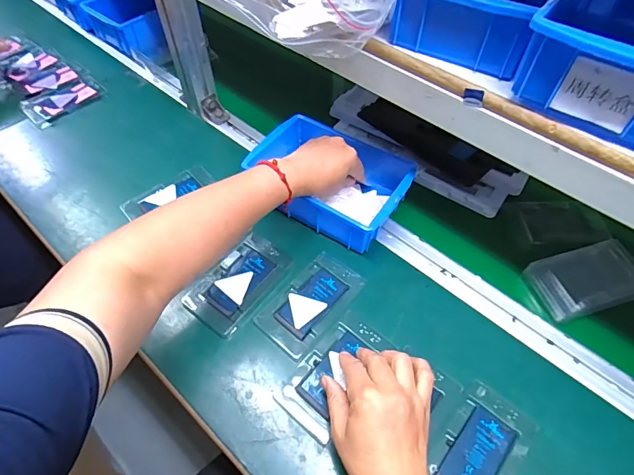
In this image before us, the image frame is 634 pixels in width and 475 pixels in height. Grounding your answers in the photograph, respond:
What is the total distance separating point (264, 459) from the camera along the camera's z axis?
1.268ft

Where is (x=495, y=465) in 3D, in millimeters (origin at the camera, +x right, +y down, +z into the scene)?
(169, 215, 377)

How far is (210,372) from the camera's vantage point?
1.433ft

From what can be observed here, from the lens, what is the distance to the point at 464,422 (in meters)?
0.400

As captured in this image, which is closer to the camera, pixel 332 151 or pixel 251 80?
pixel 332 151

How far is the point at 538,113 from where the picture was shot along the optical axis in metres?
0.334

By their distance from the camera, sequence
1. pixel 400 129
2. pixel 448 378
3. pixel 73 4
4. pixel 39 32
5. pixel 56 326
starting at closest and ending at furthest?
pixel 56 326 < pixel 448 378 < pixel 400 129 < pixel 73 4 < pixel 39 32

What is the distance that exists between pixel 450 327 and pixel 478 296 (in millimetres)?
62

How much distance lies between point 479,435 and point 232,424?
0.805ft

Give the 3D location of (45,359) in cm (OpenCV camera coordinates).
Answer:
(-16.6, 7.4, 24.3)

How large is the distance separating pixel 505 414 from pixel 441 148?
0.368 metres

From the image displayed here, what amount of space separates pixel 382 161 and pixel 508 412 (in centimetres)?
33.9

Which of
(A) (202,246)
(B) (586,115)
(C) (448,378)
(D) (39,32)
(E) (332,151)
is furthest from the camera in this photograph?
(D) (39,32)

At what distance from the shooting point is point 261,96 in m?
0.896

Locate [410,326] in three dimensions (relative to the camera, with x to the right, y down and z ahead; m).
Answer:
(0.107, 0.102, 0.459)

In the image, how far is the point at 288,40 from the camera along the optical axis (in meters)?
0.388

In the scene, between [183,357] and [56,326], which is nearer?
[56,326]

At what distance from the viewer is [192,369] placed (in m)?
0.440

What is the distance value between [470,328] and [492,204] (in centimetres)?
19.0

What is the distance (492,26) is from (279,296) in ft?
1.122

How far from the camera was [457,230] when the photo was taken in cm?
57.1

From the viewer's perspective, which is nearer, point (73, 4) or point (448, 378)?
point (448, 378)

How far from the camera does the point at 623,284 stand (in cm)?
47.5
